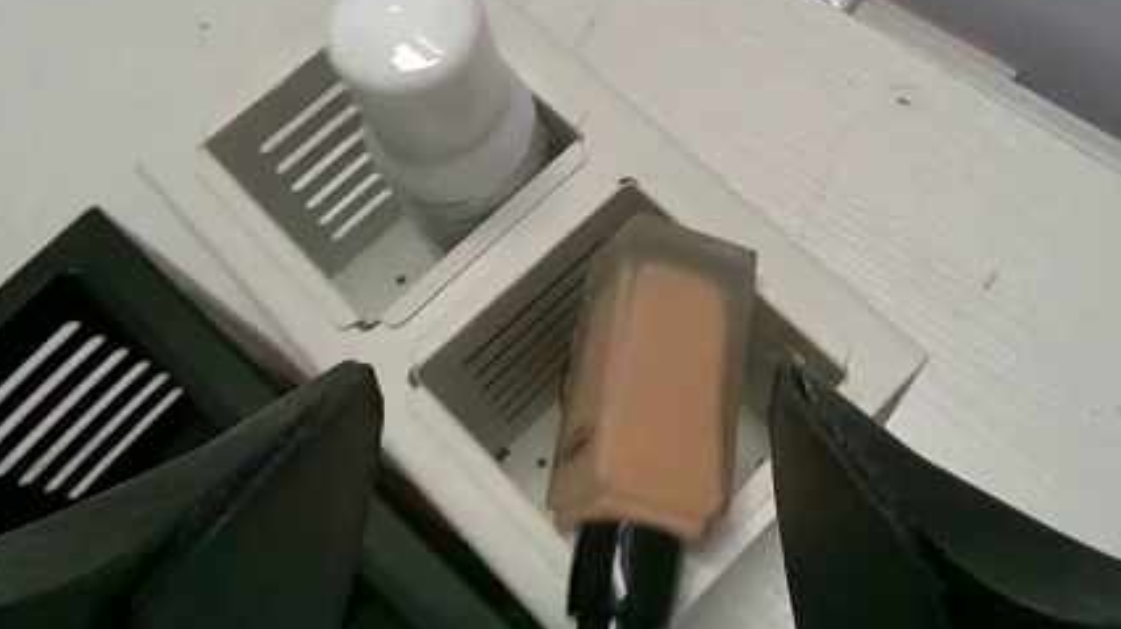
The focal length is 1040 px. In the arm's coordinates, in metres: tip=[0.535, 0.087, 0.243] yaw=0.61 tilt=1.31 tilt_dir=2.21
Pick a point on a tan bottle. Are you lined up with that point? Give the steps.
Tan bottle: pixel (667, 377)
Spot straight below the gripper: (612, 487)
Offset right in the image ≈ 0.012 m
Offset up in the image ≈ 0.024 m
Image right, in the arm's axes = (cos(yaw), sin(yaw)) = (cos(0.61), sin(0.61)) = (0.820, 0.573)
Image up, in the arm's axes = (-sin(yaw), cos(yaw)) = (-0.573, 0.820)
Move = offset right × image right + offset up × image up = 0.012 × (0.820, 0.573) + 0.024 × (-0.573, 0.820) = (-0.004, 0.027) m
Target = tip + move = (0.535, 0.087) + (-0.004, 0.027) = (0.531, 0.114) m
Distance to move = √((-0.004)² + 0.027²) = 0.027 m
Lined up (within 0.02 m)? 0.027 ≥ 0.02, so no
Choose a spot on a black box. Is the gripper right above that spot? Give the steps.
Black box: pixel (11, 417)
Spot straight below the gripper: (612, 487)
Offset right in the image ≈ -0.177 m
Offset up in the image ≈ 0.033 m
Image right, in the arm's axes = (cos(yaw), sin(yaw)) = (cos(0.61), sin(0.61)) = (0.820, 0.573)
Image up, in the arm's axes = (-sin(yaw), cos(yaw)) = (-0.573, 0.820)
Move = offset right × image right + offset up × image up = -0.177 × (0.820, 0.573) + 0.033 × (-0.573, 0.820) = (-0.164, -0.074) m
Target = tip + move = (0.535, 0.087) + (-0.164, -0.074) = (0.371, 0.013) m
Distance to move = √((-0.164)² + (-0.074)²) = 0.180 m
Lined up (within 0.02 m)? 0.180 ≥ 0.02, so no
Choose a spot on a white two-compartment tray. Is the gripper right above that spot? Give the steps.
White two-compartment tray: pixel (827, 317)
Spot straight below the gripper: (612, 487)
Offset right in the image ≈ 0.049 m
Offset up in the image ≈ 0.046 m
Image right, in the arm's axes = (cos(yaw), sin(yaw)) = (cos(0.61), sin(0.61)) = (0.820, 0.573)
Image up, in the arm's axes = (-sin(yaw), cos(yaw)) = (-0.573, 0.820)
Move = offset right × image right + offset up × image up = 0.049 × (0.820, 0.573) + 0.046 × (-0.573, 0.820) = (0.014, 0.066) m
Target = tip + move = (0.535, 0.087) + (0.014, 0.066) = (0.549, 0.153) m
Distance to move = √(0.014² + 0.066²) = 0.067 m
Lined up (within 0.02 m)? 0.067 ≥ 0.02, so no
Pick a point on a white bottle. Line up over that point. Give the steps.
White bottle: pixel (419, 75)
Spot straight below the gripper: (612, 487)
Offset right in the image ≈ -0.040 m
Offset up in the image ≈ 0.081 m
Image right, in the arm's axes = (cos(yaw), sin(yaw)) = (cos(0.61), sin(0.61)) = (0.820, 0.573)
Image up, in the arm's axes = (-sin(yaw), cos(yaw)) = (-0.573, 0.820)
Move = offset right × image right + offset up × image up = -0.040 × (0.820, 0.573) + 0.081 × (-0.573, 0.820) = (-0.079, 0.043) m
Target = tip + move = (0.535, 0.087) + (-0.079, 0.043) = (0.456, 0.130) m
Distance to move = √((-0.079)² + 0.043²) = 0.090 m
Lined up before moving (within 0.02 m)? 0.090 ≥ 0.02, so no
